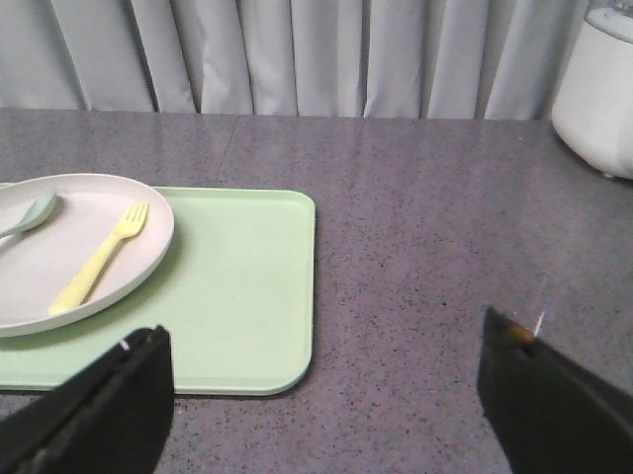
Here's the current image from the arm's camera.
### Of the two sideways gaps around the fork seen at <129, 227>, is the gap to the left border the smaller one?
Yes.

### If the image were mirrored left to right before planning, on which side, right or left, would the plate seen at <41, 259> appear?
Right.

